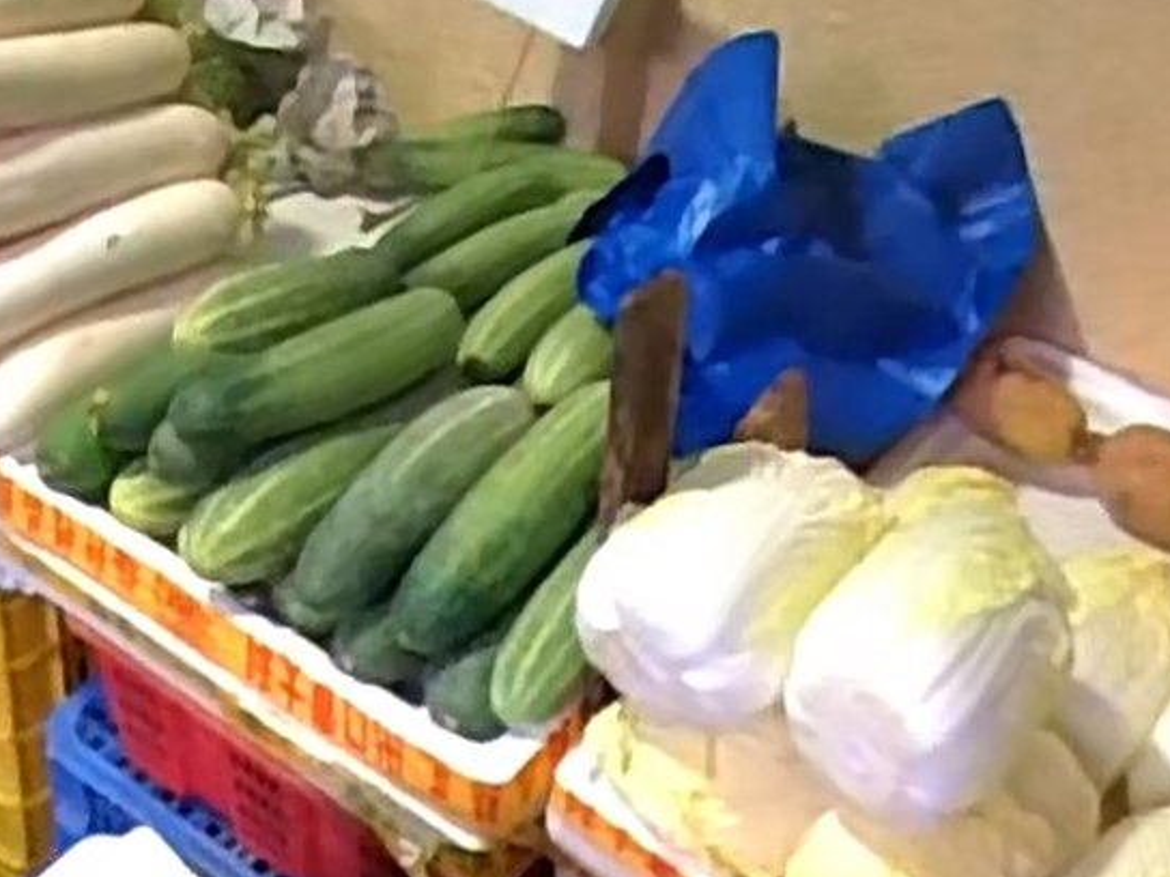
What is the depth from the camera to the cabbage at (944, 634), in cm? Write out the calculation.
Edge pixels: (1043, 544), (823, 784)
Actual size across the view ≈ 15.2 cm
Apparent size = sqrt((1043 - 823)^2 + (784 - 544)^2) = 326 px
Focal length ≈ 1670 px
Depth = focal length * actual size / apparent size = 1670 * 15.2 / 326 = 77.9 cm
